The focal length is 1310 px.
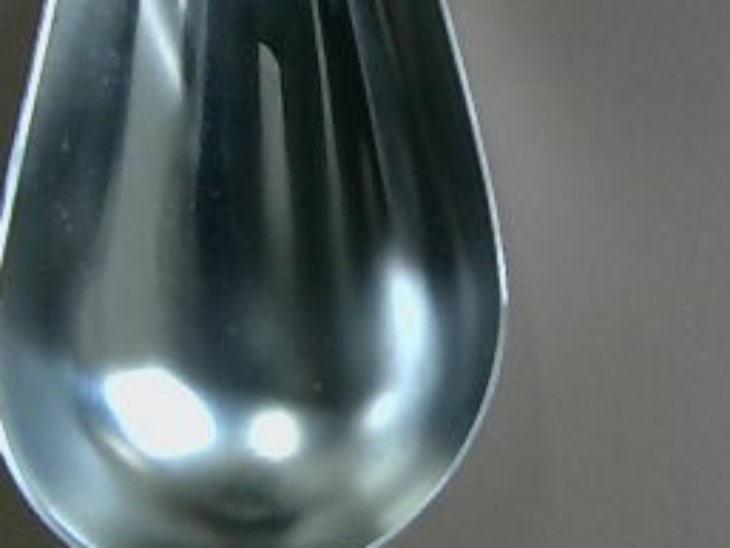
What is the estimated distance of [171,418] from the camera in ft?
0.85

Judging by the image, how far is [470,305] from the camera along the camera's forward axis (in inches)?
9.90

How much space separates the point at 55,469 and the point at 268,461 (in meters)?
0.04

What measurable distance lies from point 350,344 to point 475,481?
0.04 metres

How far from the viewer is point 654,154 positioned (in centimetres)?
26.0

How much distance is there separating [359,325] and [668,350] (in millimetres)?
63

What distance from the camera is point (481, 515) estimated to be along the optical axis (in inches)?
10.78

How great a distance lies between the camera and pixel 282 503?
0.830 feet

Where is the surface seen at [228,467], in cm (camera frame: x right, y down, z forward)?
(-2.5, 3.6, 25.7)

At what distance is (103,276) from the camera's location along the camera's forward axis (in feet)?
0.86

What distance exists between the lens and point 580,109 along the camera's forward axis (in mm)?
264

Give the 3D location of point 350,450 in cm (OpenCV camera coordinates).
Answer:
(-0.2, 3.3, 25.4)

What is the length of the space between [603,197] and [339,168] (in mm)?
54

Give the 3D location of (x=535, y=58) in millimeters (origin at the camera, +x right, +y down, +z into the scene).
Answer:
(35, -44, 266)

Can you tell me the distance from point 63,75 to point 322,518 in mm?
99

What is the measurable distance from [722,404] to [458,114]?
0.259 feet

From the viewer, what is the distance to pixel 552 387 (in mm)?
269

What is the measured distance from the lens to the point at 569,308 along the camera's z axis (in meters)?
0.27
